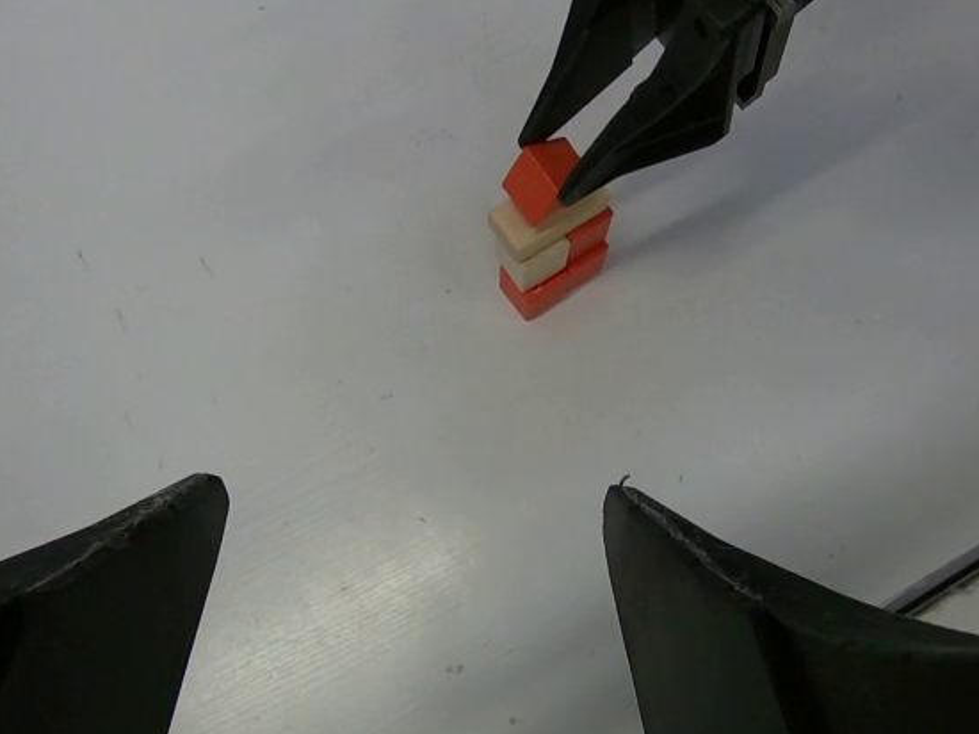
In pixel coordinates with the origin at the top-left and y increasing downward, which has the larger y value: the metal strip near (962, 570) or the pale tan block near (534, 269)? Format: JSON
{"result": "the metal strip"}
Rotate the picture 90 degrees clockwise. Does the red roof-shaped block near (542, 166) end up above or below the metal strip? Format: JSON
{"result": "above"}
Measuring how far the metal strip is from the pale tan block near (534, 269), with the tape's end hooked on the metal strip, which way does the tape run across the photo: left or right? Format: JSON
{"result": "left"}
